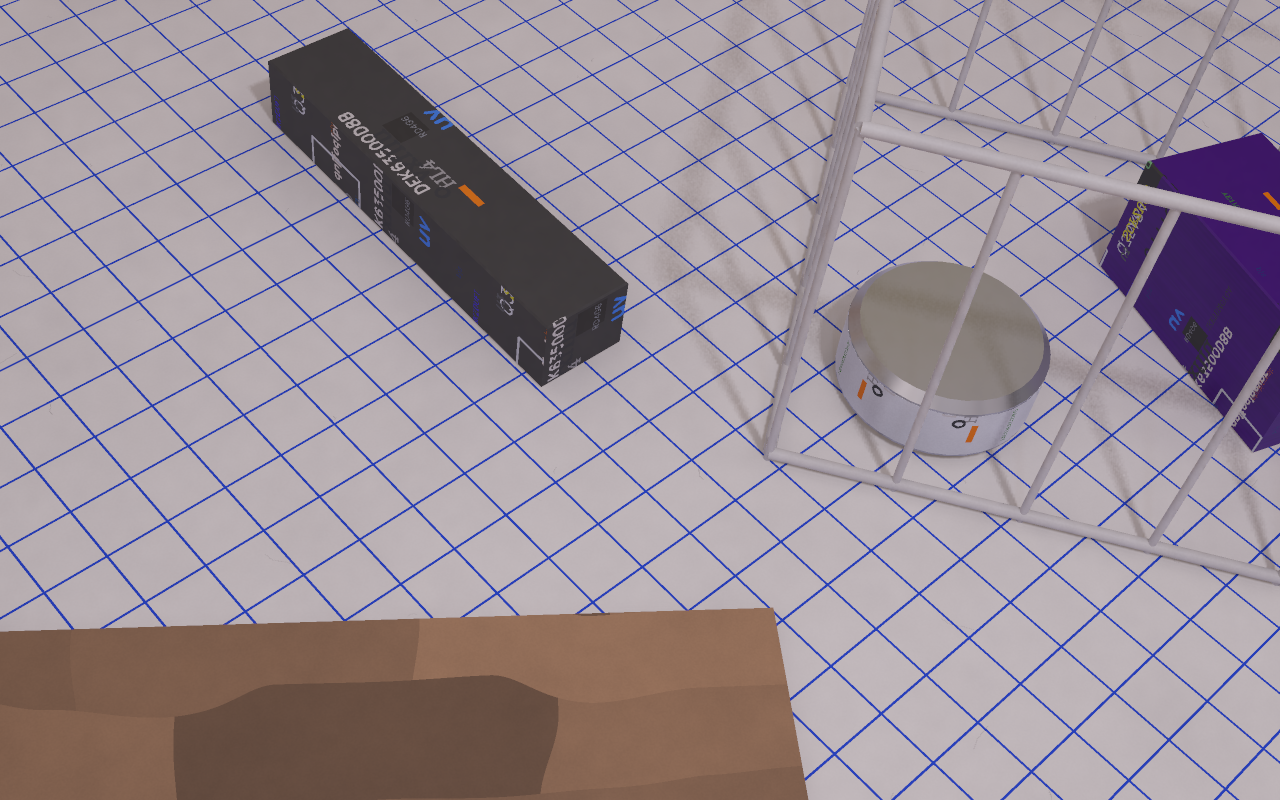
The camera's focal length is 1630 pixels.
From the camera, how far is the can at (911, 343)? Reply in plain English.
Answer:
The depth is 66.2 cm.
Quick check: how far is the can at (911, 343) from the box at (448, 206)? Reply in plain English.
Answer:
~20.0 cm
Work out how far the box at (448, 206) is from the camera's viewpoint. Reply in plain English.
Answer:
67.9 cm or so.
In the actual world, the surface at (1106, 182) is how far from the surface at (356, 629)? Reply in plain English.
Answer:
About 30.1 cm.
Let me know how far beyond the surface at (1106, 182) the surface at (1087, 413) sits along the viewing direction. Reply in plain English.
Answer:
About 17.7 cm further away.
